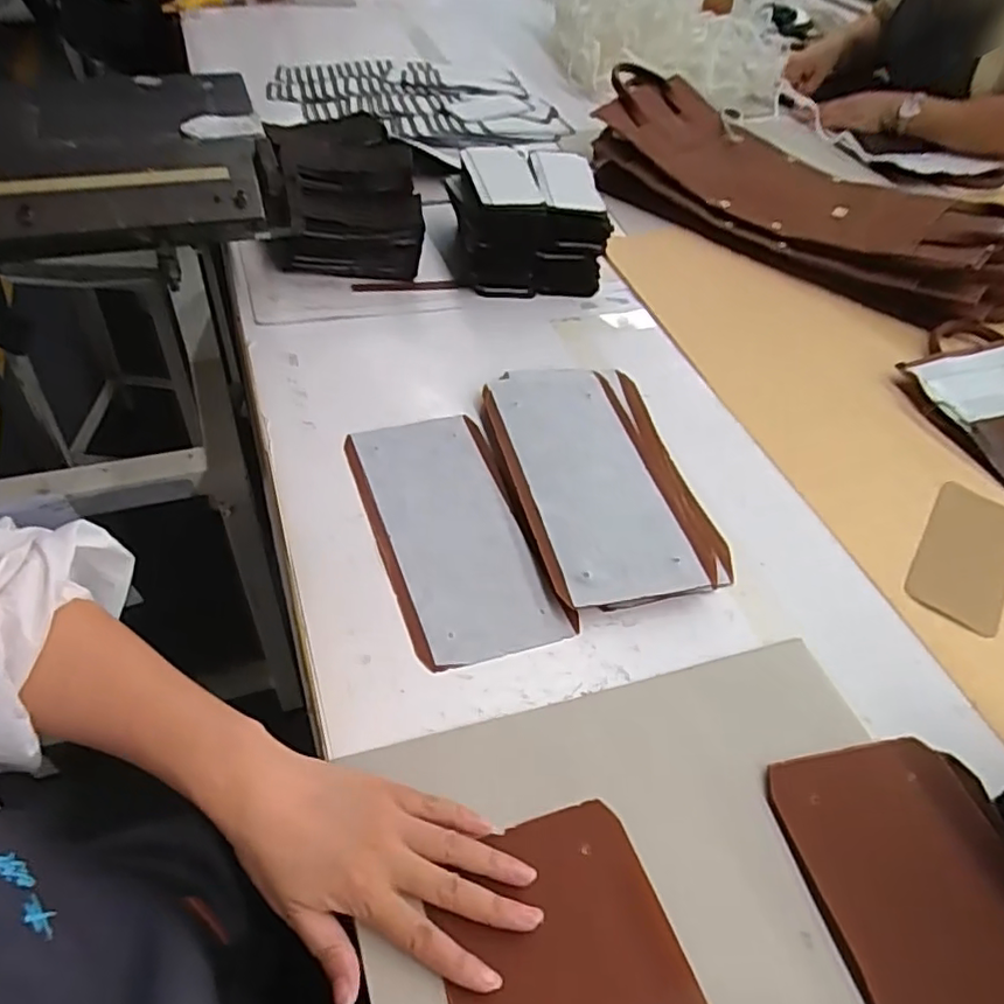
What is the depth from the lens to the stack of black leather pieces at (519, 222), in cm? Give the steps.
Opposite edges: (456, 224), (612, 224)
Real span parallel to the image plane ≈ 18.5 cm
Span in the image = 612 - 456 = 156 px
Focal length ≈ 680 px
Distance = focal length · real span / span in the image = 680 · 18.5 / 156 = 80.6 cm
